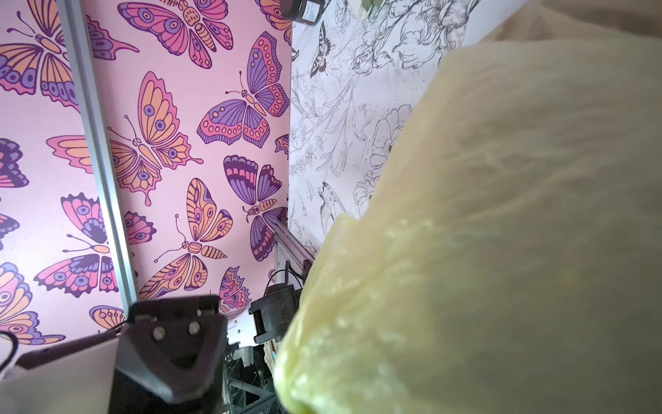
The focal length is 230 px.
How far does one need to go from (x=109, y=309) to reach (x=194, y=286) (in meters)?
0.18

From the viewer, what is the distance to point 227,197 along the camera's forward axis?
646 millimetres

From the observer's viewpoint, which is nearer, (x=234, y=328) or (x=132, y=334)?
(x=132, y=334)

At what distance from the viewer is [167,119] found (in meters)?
0.53

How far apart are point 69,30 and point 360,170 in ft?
1.79

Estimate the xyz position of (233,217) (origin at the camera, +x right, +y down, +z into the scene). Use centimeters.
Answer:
(-26.5, 3.7, 67.2)

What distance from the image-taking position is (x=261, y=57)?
59.3 centimetres

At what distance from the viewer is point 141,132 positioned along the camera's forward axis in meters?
0.51

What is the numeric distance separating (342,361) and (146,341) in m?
0.14

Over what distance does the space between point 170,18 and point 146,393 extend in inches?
24.02

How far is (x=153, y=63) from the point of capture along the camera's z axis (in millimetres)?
486

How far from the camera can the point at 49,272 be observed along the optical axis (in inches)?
19.64

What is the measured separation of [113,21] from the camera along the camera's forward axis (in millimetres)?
439

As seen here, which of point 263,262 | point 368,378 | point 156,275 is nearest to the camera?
point 368,378

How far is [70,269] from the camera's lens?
1.689 ft

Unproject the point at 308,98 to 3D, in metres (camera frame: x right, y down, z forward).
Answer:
(-0.036, -0.209, 0.497)

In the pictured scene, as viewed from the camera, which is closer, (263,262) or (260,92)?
(260,92)

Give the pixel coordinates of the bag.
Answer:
(501, 250)
